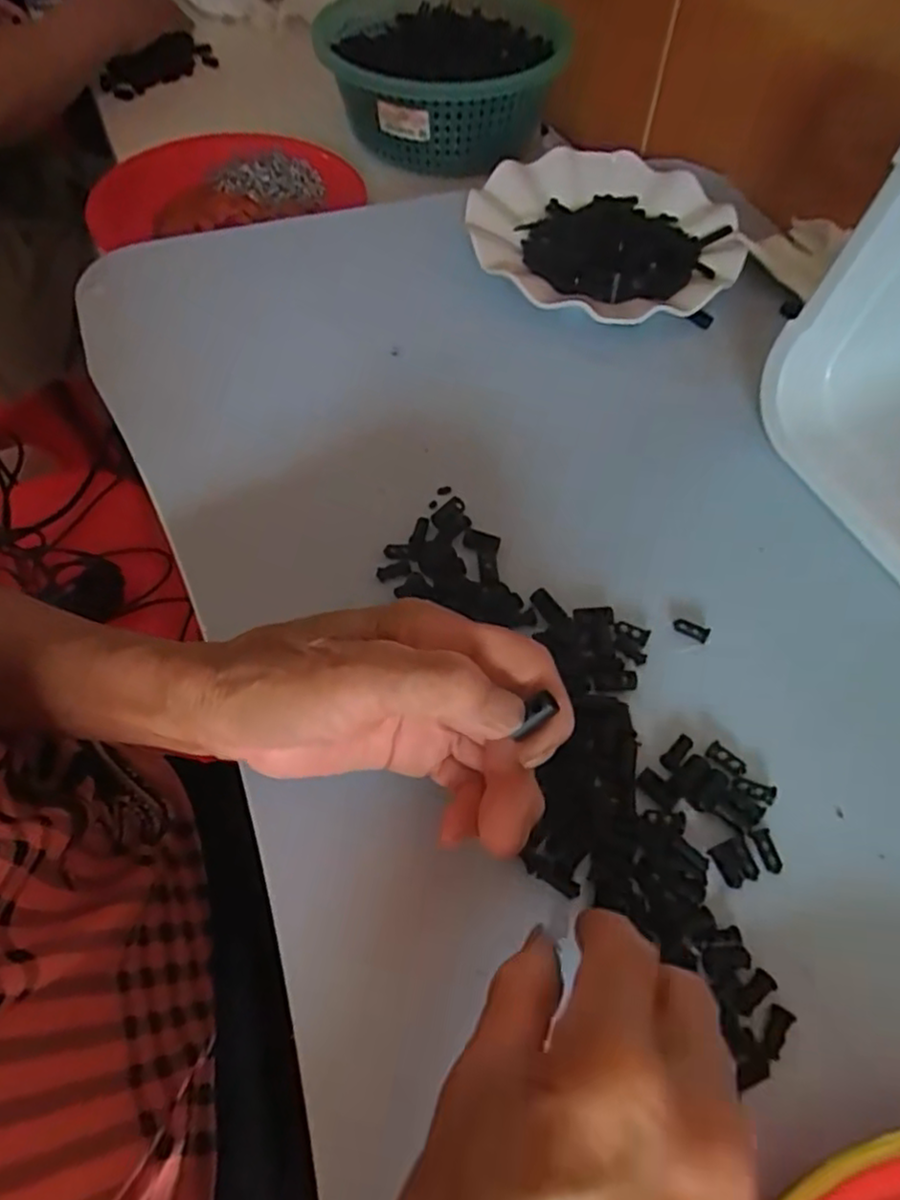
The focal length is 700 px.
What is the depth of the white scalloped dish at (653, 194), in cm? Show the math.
Edge pixels: (467, 198), (743, 268)
Physical span ≈ 19.3 cm
Span in the image = sqrt((743 - 467)^2 + (268 - 198)^2) = 285 px
Depth = focal length * physical span / span in the image = 700 * 19.3 / 285 = 47.4 cm
